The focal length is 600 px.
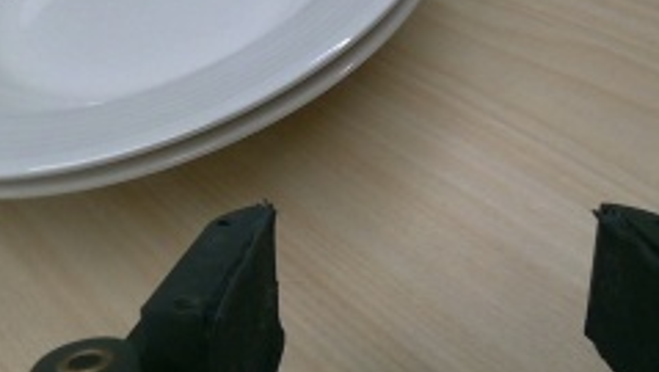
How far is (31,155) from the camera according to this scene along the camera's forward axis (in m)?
0.148

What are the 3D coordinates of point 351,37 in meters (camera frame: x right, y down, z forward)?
(0.006, -0.038, 0.154)

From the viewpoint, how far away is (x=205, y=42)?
0.214 metres

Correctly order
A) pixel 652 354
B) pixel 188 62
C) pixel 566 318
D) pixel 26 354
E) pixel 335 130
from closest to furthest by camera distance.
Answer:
pixel 652 354 → pixel 566 318 → pixel 26 354 → pixel 335 130 → pixel 188 62

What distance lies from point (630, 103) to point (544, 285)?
7.0 centimetres

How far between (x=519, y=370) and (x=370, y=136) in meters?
0.084

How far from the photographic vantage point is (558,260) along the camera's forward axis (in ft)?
0.488

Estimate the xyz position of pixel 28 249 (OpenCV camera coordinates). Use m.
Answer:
(-0.087, 0.019, 0.182)

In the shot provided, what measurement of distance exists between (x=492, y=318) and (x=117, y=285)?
10.1 cm

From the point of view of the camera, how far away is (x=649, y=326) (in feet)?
0.248

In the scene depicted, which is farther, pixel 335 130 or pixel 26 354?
pixel 335 130

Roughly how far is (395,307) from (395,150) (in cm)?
5.2

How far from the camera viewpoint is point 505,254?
6.00 inches

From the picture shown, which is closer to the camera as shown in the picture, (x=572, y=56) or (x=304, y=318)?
(x=304, y=318)

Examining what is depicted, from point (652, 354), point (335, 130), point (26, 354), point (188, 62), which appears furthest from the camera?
point (188, 62)

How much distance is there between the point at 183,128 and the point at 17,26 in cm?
13.4

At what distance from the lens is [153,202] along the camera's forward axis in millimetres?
184

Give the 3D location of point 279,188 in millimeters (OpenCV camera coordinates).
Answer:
(-14, 1, 179)

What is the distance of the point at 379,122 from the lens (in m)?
0.188

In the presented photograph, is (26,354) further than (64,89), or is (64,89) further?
(64,89)

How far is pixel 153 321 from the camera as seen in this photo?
67 millimetres

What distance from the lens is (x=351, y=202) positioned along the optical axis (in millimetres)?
171
